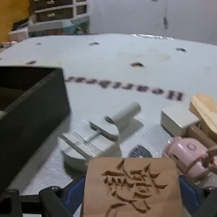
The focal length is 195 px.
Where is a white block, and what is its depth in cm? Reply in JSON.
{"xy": [178, 118], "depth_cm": 22.0}
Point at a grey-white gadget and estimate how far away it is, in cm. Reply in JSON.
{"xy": [101, 132], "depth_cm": 20.8}
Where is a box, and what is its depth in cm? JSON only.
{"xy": [43, 104], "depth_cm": 20.1}
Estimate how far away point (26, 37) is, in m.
1.072
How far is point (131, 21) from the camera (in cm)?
114.9
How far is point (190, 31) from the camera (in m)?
1.064
